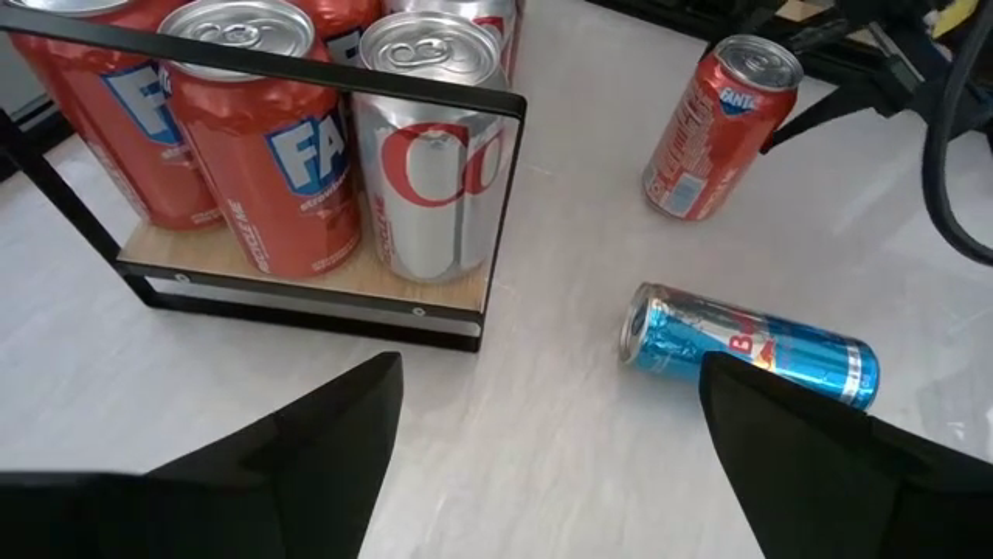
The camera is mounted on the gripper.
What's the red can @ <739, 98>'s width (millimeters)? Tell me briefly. Maybe 59mm.
